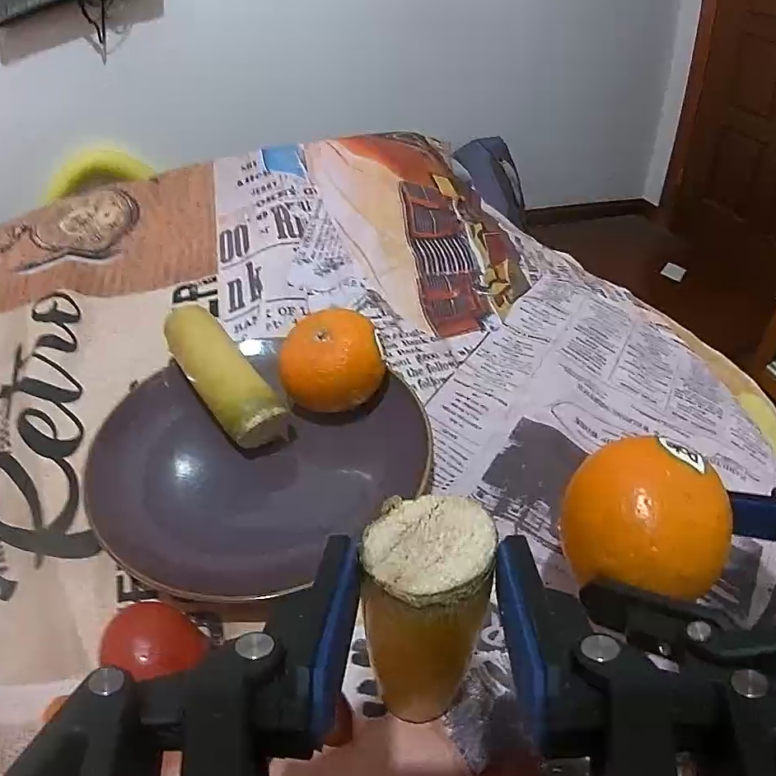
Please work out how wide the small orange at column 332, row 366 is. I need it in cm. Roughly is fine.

6

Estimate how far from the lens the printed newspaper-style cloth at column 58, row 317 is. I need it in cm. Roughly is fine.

33

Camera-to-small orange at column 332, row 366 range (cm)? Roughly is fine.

27

